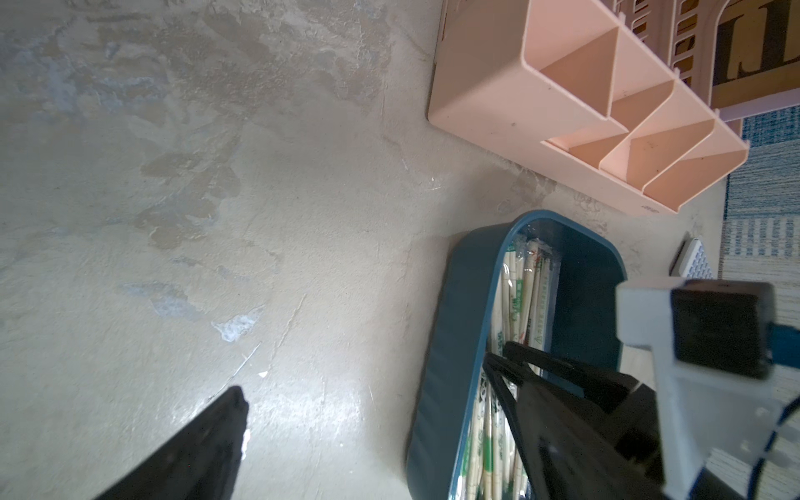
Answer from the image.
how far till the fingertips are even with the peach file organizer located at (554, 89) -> 11.3cm.
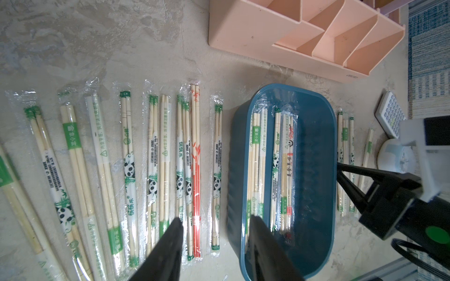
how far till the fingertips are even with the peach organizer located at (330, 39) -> 26.6cm.
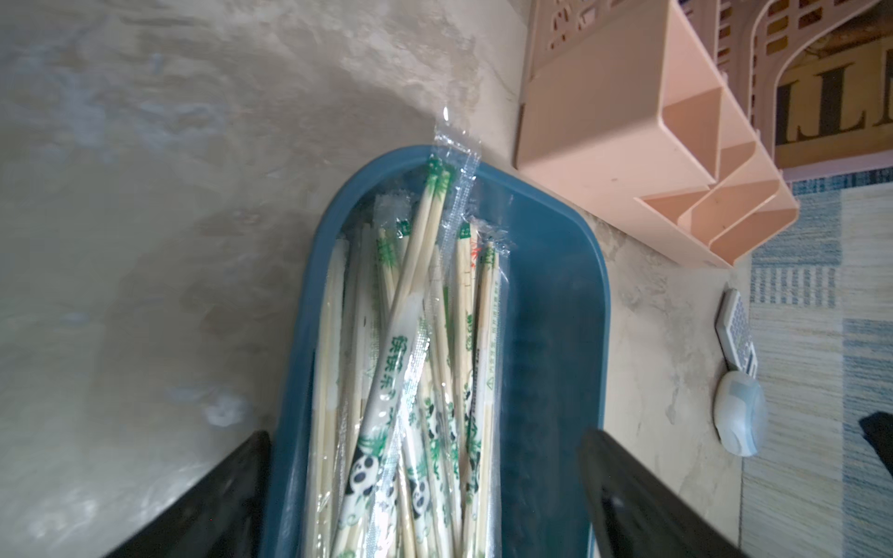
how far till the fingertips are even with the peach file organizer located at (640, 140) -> 10.9cm.
